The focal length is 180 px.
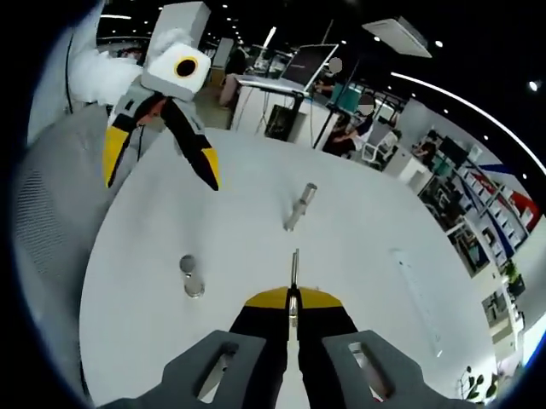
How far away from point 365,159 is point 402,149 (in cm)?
116.8

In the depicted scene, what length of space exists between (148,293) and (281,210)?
260mm

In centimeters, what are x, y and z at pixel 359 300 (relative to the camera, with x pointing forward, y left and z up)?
(24.7, -12.1, -14.7)

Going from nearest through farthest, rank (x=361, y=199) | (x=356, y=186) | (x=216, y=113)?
(x=361, y=199) < (x=356, y=186) < (x=216, y=113)

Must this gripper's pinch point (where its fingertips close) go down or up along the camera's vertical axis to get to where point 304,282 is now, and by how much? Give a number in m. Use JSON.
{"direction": "down", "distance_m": 0.043}

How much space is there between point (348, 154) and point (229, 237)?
2.306m

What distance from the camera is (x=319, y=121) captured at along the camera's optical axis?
1.878 meters

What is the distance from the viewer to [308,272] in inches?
10.22

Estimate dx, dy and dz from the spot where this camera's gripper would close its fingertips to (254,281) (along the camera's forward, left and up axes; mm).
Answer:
(95, 42, -32)

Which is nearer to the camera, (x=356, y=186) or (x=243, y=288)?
(x=243, y=288)

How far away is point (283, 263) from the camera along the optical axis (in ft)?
0.842

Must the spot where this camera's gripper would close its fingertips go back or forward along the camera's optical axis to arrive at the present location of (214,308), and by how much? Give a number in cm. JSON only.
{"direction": "forward", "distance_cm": 5.0}

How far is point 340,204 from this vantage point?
43.1 centimetres

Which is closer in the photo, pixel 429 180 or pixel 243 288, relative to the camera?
pixel 243 288

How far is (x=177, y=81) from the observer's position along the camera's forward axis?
13.8 centimetres

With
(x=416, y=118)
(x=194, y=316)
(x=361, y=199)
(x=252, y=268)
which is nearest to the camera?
(x=194, y=316)

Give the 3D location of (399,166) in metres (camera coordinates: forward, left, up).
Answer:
(2.683, -2.041, 0.750)

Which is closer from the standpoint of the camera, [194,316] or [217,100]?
[194,316]

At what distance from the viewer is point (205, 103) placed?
2.798 meters

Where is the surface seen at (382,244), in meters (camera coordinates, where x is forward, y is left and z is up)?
(0.377, -0.231, -0.082)

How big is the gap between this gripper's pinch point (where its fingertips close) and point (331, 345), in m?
0.077

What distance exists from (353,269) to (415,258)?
0.827ft

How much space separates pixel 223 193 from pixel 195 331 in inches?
9.23

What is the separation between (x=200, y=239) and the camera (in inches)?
9.23

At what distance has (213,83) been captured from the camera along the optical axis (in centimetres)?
347.8

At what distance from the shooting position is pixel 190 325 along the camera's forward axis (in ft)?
0.490

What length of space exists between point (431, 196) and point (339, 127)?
272.6 centimetres
